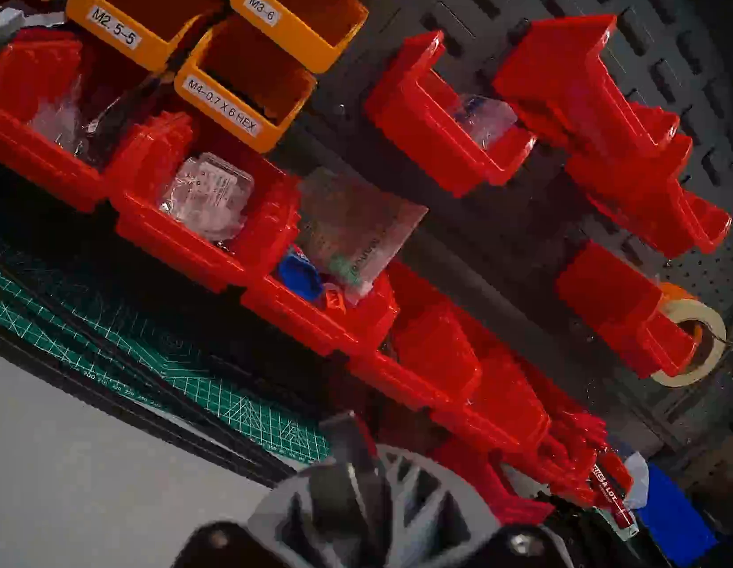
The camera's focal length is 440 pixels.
(1) What distance is there between the spot at (546, 16) and the spot at (566, 448), in inches? Round it.
Solution: Approx. 18 inches.
(2) Distance between the spot at (544, 385) and the spot at (660, 237) please
Answer in inches. Round it.
Solution: Approx. 10 inches.
(3) Calculate the distance from the spot at (228, 470) to the spot at (506, 262). Answer in inches. Round it.
Solution: Approx. 16 inches.
(4) Under 10 inches from the camera, the spot at (544, 385)?
Solution: No.
(5) the depth at the spot at (395, 52), in inches? Round it.
Solution: Approx. 16 inches.
(6) Depth estimate for the spot at (566, 448), please. Answer in inches. Round it.
Solution: Approx. 17 inches.
